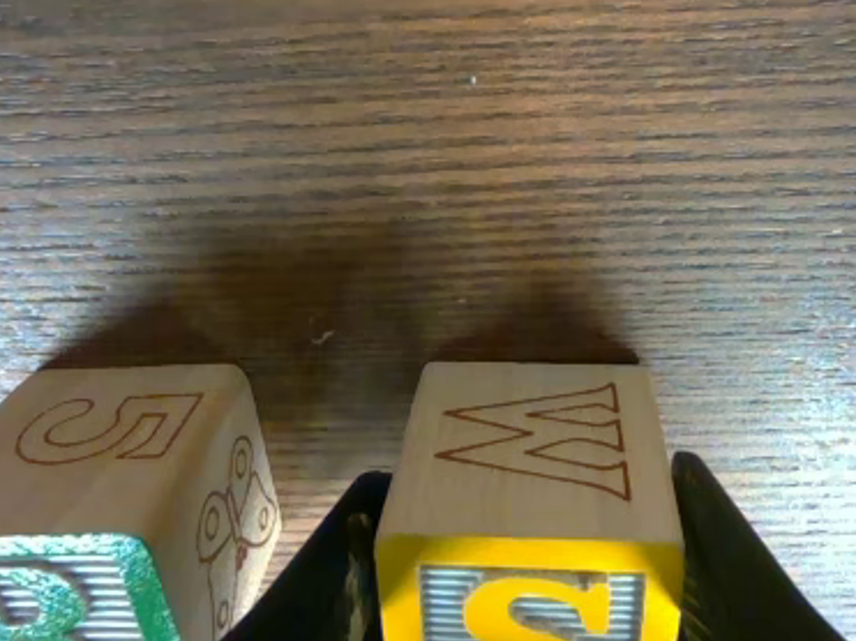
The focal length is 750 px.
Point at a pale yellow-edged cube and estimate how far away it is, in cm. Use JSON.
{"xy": [529, 526], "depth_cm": 7.3}
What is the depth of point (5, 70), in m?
0.085
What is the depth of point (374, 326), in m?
0.098
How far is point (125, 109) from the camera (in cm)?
8.7
